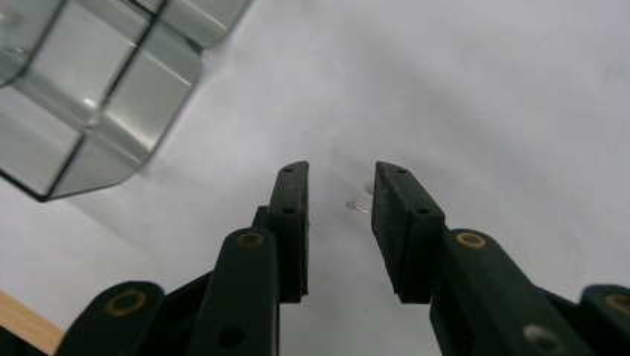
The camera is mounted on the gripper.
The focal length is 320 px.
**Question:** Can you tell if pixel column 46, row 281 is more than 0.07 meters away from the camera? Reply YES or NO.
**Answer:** YES

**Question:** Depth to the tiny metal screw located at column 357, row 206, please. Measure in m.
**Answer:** about 0.134 meters

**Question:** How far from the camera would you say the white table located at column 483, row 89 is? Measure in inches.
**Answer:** about 5.0 inches

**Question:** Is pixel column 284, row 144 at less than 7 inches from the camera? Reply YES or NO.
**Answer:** YES

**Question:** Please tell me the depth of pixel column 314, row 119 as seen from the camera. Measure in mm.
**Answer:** about 130 millimeters

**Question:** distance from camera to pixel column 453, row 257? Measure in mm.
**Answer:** about 66 millimeters

